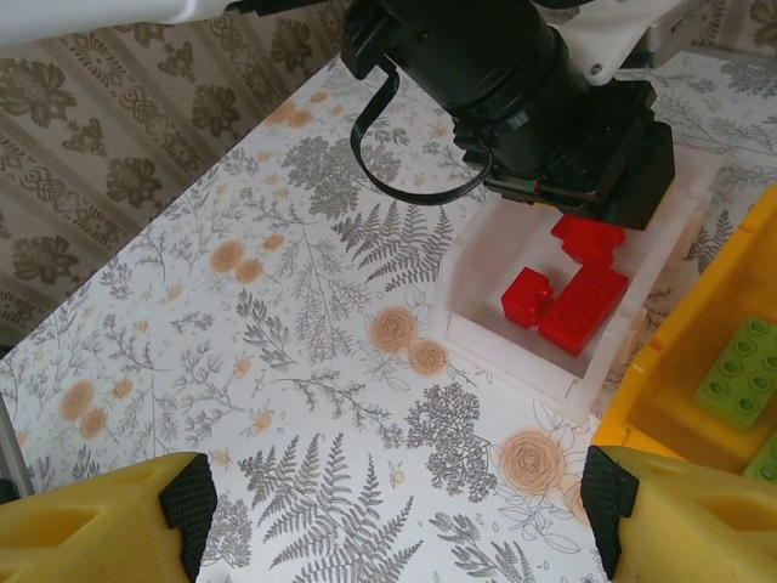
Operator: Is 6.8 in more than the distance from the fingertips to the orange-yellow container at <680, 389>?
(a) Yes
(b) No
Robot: (b) No
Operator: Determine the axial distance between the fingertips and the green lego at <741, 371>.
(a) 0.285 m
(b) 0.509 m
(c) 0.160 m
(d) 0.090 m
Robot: (c) 0.160 m
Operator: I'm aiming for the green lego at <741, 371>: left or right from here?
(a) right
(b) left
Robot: (a) right
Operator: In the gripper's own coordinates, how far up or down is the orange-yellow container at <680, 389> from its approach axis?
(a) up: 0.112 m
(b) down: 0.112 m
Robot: (b) down: 0.112 m
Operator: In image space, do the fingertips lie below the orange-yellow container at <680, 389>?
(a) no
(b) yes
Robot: (b) yes
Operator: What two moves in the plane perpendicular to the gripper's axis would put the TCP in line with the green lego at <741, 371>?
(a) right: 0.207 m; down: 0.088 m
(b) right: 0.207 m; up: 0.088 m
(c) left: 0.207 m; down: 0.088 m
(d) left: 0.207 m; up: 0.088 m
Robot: (a) right: 0.207 m; down: 0.088 m
